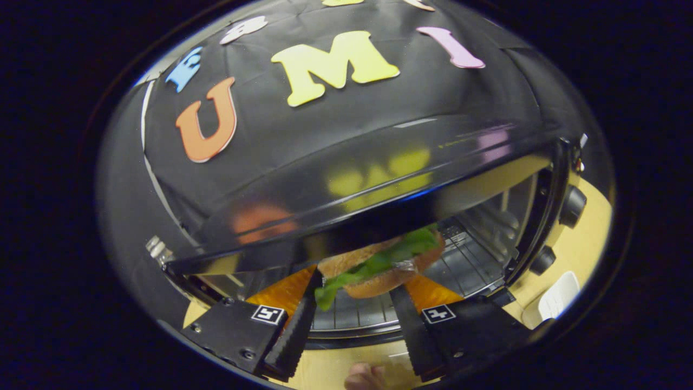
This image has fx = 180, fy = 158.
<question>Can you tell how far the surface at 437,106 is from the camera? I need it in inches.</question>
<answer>I'd estimate 16.2 in.</answer>
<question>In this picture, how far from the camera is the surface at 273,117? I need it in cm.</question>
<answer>Roughly 43.3 cm.</answer>
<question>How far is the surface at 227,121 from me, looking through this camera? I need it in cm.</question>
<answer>About 41.7 cm.</answer>
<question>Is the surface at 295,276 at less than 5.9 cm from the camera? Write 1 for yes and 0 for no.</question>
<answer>0</answer>
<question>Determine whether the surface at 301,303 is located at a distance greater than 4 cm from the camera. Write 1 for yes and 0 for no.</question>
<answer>1</answer>
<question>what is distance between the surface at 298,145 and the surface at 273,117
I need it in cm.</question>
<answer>I'd say 13.6 cm.</answer>
